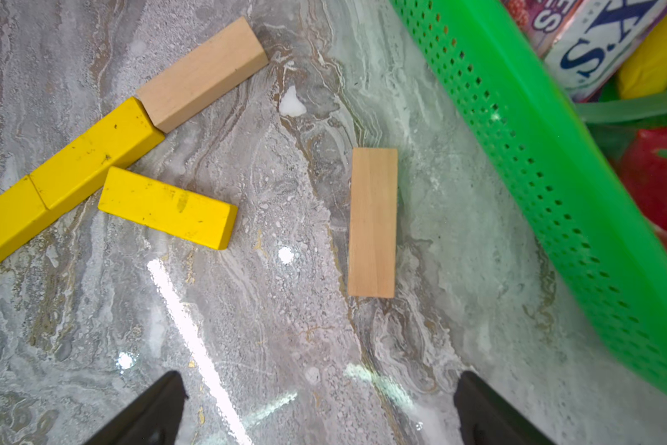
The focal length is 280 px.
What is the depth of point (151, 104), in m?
0.194
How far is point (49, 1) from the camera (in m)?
0.220
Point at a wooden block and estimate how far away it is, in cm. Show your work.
Location: (372, 193)
Endpoints: (350, 222), (396, 223)
Apparent span = sqrt((396 - 350)^2 + (223 - 222)^2) = 46 px
Real span ≈ 2.9 cm
Depth = focal length * real span / apparent span = 280 * 2.9 / 46 = 17.7 cm
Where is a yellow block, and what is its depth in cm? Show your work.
Location: (139, 198)
Endpoints: (103, 188), (232, 229)
Apparent span = sqrt((232 - 103)^2 + (229 - 188)^2) = 135 px
Real span ≈ 9.3 cm
Depth = focal length * real span / apparent span = 280 * 9.3 / 135 = 19.3 cm
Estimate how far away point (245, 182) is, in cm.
20.1
